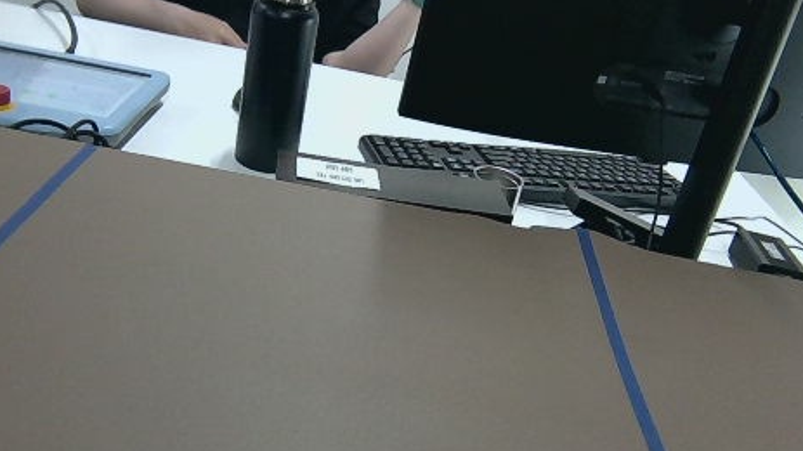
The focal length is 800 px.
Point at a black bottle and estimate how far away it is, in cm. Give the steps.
Position in the image: (285, 14)
Edges: (246, 60), (308, 68)
Apparent span = √((308 − 246)² + (68 − 60)²) = 63 px
Actual span ≈ 6.5 cm
Distance from the camera = focal length × actual span ÷ apparent span = 800 × 6.5 ÷ 63 = 82.5 cm
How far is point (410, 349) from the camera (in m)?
0.476
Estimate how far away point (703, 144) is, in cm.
70.8
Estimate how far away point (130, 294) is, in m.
0.468
